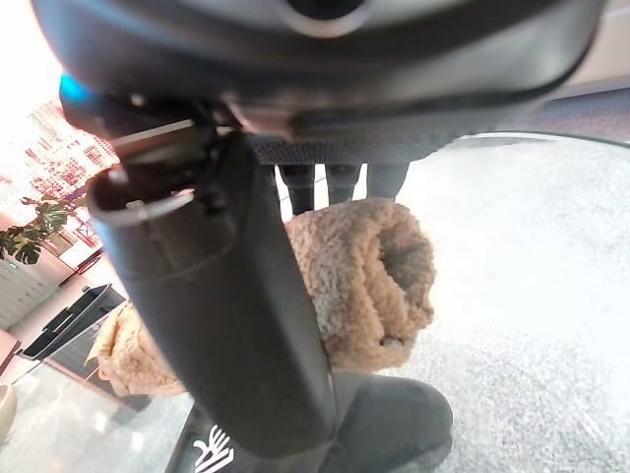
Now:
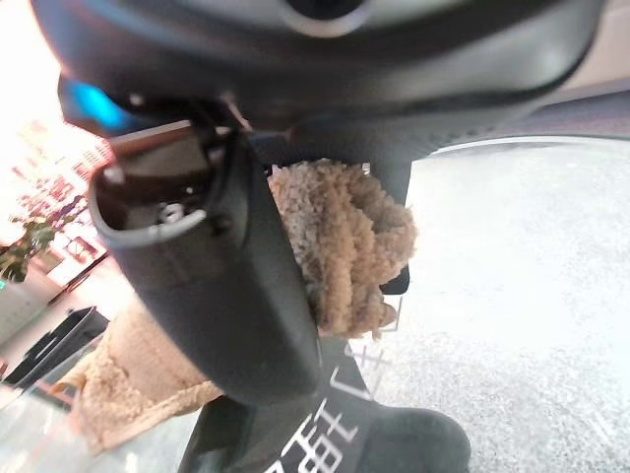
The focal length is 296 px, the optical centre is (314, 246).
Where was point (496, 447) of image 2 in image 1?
[477, 418]
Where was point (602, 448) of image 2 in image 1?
[574, 420]
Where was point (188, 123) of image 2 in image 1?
on the gripper
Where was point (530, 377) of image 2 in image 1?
[512, 357]
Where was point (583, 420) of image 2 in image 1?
[558, 395]
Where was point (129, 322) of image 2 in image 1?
hidden
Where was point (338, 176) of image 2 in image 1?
moved
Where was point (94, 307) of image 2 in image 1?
[109, 285]
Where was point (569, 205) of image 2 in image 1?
[564, 199]
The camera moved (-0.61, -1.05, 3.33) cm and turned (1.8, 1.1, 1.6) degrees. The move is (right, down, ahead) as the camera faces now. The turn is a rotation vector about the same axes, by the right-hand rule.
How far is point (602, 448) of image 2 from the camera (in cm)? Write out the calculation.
In image 1: (574, 420)
Lens distortion: too large to triangulate
Depth by eye ≈ 31.9 cm
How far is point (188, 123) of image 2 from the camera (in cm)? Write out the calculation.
In image 1: it moves with the camera, so can't triangulate
Depth by eye ≈ 5.7 cm
